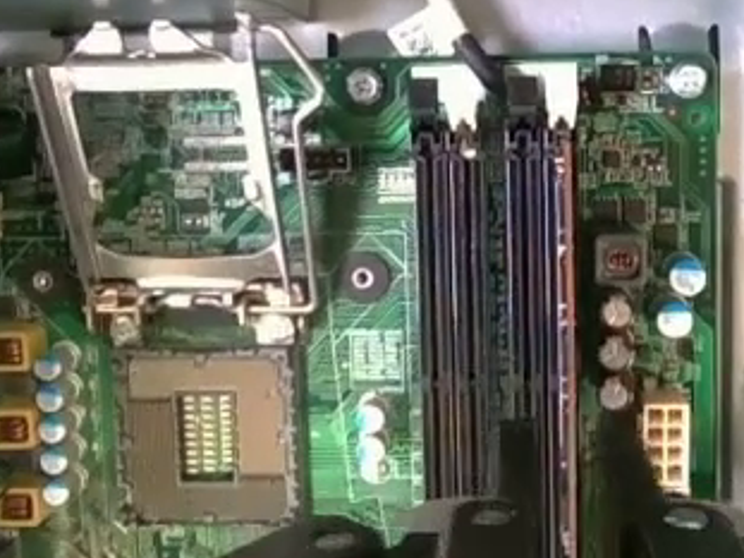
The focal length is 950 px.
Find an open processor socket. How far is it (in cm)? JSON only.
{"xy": [202, 434], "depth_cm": 22.0}
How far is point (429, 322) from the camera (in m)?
0.211
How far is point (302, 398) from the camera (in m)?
0.220
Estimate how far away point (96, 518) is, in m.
0.224
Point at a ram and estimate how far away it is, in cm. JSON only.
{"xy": [565, 374], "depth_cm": 20.3}
